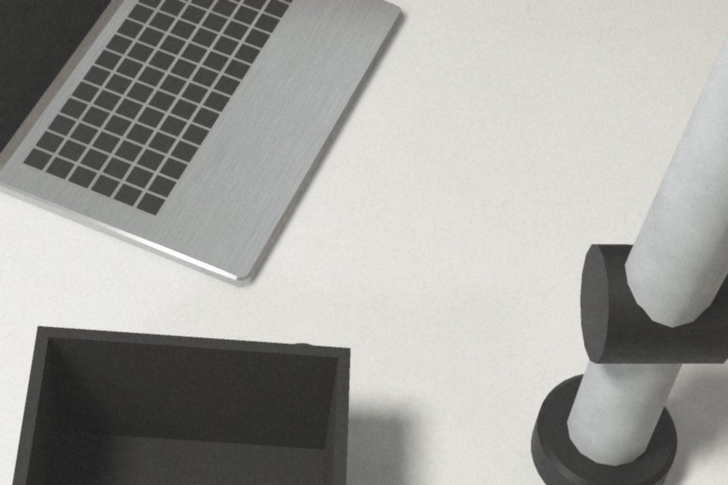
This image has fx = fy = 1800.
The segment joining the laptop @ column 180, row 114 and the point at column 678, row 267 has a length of 0.51 meters.
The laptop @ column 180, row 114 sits 1.40 meters from the camera.
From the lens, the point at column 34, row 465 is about 1.11 meters away.
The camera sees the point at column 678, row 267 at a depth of 1.02 meters.
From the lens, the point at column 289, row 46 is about 1.45 meters away.
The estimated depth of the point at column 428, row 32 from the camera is 1.49 meters.
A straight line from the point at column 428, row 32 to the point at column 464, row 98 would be 0.08 meters long.
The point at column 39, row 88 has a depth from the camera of 1.38 meters.
